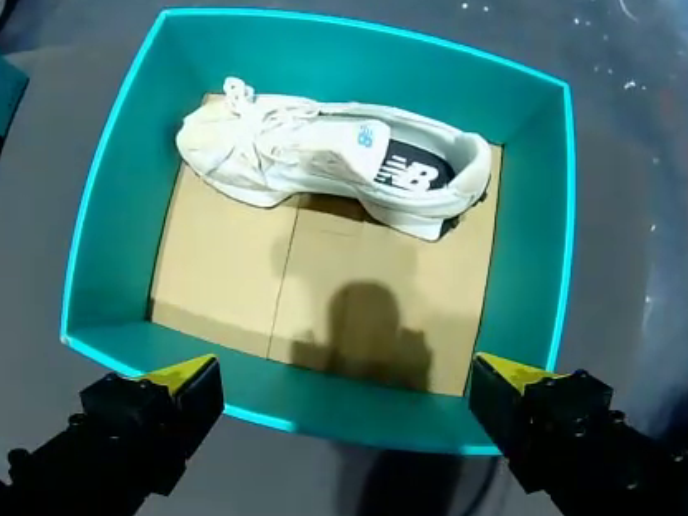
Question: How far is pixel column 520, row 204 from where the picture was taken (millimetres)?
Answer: 305 millimetres

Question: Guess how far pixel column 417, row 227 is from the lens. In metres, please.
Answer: 0.329 metres

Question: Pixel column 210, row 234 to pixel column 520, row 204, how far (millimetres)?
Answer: 312 millimetres

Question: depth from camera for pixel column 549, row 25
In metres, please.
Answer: 0.388 metres

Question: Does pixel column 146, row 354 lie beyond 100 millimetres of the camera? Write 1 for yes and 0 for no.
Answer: 1

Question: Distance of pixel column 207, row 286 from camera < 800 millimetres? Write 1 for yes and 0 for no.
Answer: 1

